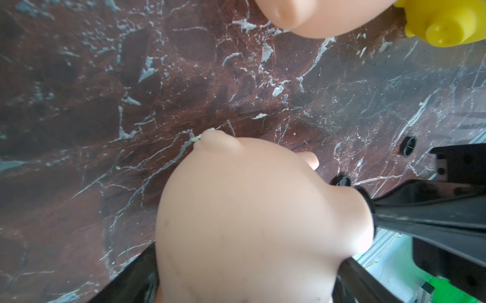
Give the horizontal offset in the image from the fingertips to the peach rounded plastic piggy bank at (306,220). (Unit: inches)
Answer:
right: 1.0
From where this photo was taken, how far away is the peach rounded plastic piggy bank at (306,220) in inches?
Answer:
2.7
